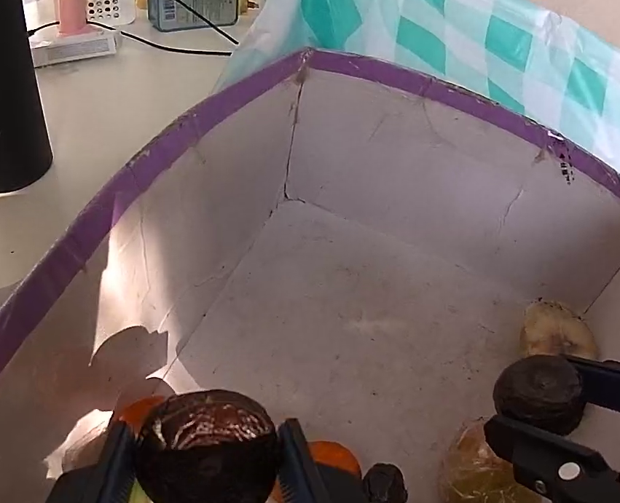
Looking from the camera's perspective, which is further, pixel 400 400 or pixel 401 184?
pixel 401 184

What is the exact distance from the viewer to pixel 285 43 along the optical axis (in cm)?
25.0

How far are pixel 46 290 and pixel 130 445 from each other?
54mm

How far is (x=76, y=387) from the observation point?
14.3 cm

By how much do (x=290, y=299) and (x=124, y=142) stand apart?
0.642 feet

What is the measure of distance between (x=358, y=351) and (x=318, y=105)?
0.148 m

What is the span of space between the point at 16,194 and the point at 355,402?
271mm

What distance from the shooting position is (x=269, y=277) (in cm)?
27.3

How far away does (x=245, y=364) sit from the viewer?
0.231m

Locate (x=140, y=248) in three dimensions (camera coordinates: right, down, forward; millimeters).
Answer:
(-66, -2, 168)

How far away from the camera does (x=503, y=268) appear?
0.985 feet

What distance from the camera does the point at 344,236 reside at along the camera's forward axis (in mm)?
309

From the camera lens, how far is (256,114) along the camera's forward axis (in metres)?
0.225

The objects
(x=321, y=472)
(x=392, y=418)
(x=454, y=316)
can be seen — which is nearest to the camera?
(x=321, y=472)

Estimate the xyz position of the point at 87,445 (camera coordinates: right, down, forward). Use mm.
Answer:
(-94, 83, 162)

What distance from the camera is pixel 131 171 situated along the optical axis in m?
0.150

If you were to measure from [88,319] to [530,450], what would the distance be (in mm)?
161

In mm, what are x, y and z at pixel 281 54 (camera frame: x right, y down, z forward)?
(-11, -116, 246)

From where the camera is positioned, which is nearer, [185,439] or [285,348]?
[185,439]

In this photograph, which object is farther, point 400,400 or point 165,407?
point 400,400

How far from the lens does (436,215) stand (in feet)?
0.979

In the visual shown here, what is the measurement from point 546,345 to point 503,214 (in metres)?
0.088

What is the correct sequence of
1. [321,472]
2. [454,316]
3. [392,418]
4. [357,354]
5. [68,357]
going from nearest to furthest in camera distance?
[321,472] → [68,357] → [392,418] → [357,354] → [454,316]
